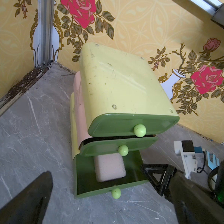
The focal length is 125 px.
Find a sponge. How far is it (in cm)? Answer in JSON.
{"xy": [109, 167], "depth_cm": 30.2}
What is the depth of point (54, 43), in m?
0.53
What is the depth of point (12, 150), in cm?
30.6
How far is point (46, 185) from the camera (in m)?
0.09
